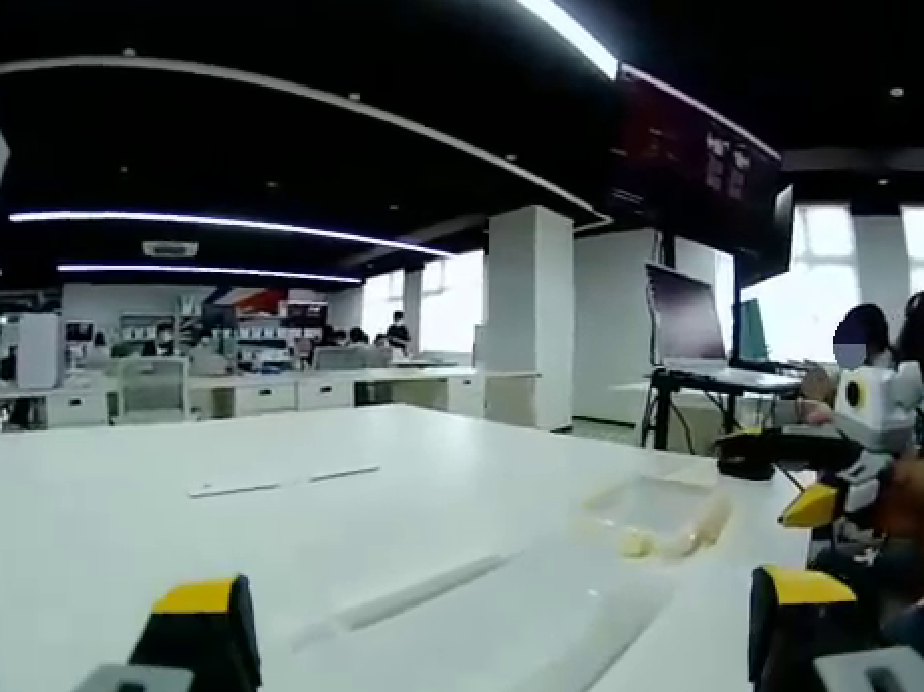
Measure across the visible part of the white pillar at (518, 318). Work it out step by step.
Real span ≈ 100.5 cm
Edges: (486, 318), (572, 318)
Span in pixels = 572 − 486 = 86 px
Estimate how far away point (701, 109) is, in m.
0.785
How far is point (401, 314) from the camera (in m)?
5.917
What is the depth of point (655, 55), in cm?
193.0
